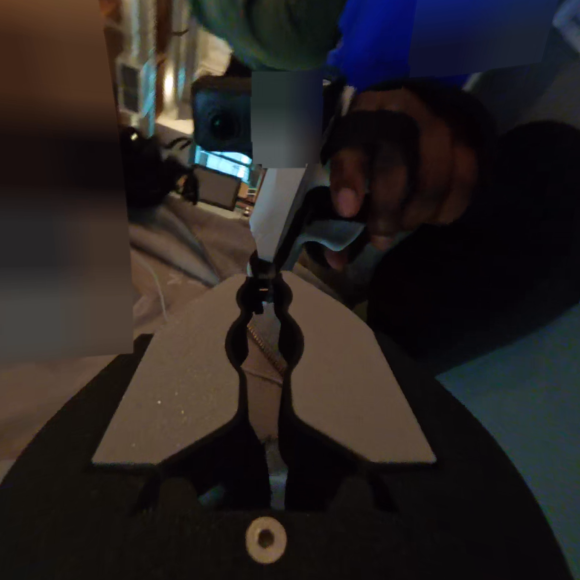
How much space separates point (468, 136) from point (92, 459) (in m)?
0.21

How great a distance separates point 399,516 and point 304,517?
0.65 inches

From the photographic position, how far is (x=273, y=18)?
621mm

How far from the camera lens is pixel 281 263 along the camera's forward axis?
155 millimetres

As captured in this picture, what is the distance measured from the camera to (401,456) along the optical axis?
2.54 inches

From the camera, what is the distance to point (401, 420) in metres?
0.07

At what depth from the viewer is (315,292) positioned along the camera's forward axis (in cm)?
11.2

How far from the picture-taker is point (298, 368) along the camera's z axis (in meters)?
0.08

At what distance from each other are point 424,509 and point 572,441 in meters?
0.13

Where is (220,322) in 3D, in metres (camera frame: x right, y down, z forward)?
(-0.020, 0.010, 0.096)

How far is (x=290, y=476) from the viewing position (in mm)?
213

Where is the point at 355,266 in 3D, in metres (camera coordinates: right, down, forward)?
(0.059, -0.020, 0.327)

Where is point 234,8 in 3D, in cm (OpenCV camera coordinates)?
(-10.7, -51.2, 64.7)

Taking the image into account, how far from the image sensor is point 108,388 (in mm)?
74

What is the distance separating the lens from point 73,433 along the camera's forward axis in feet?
0.21

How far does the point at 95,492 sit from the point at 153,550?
0.057ft
